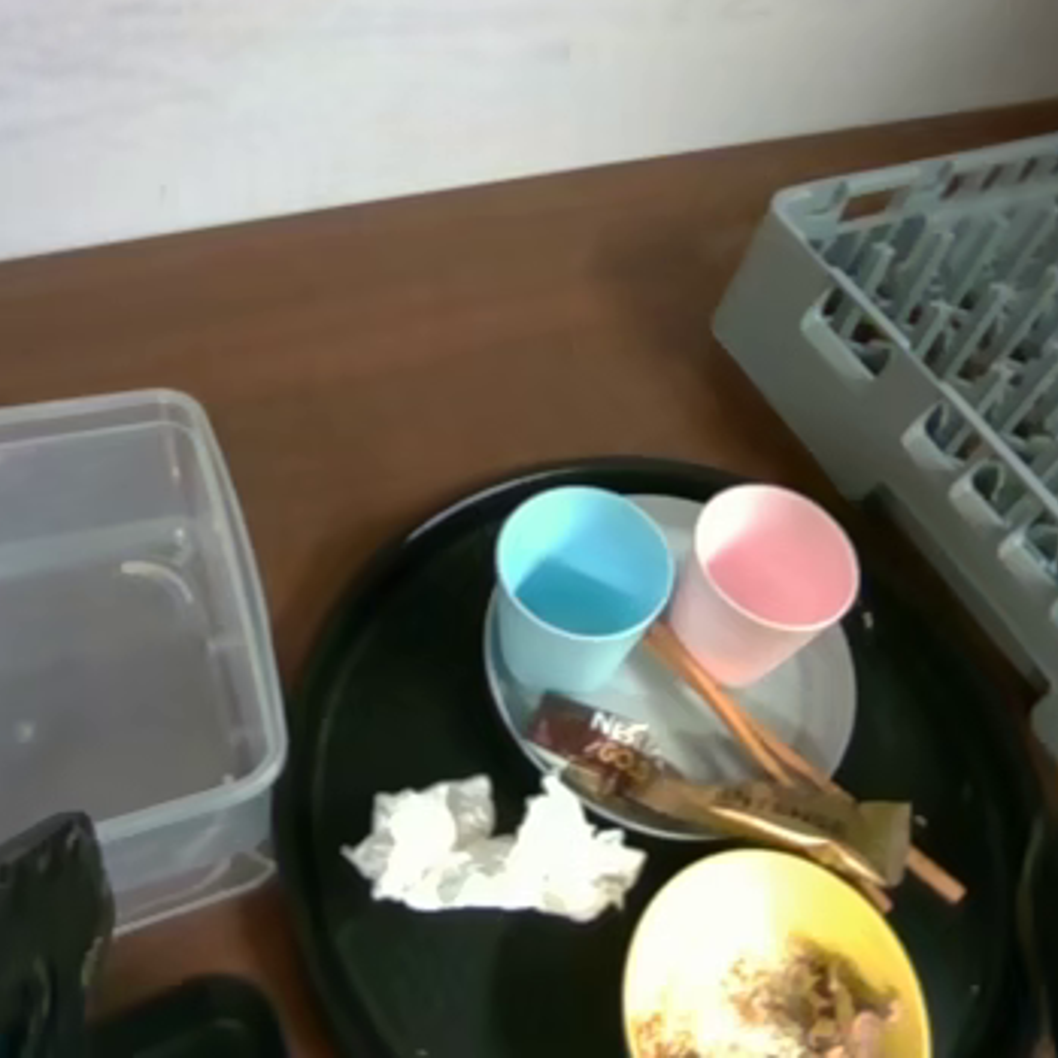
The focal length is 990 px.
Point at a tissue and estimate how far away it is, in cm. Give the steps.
Position in the image: (480, 847)
Edge pixels: (366, 838), (644, 855)
Size in the image = sqrt((644 - 366)**2 + (855 - 838)**2) = 279 px
Actual size ~ 11.5 cm
Depth = focal length * actual size / size in the image = 990 * 11.5 / 279 = 40.8 cm
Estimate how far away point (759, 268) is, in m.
0.612
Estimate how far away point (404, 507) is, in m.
0.533
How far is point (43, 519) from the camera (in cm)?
45.1
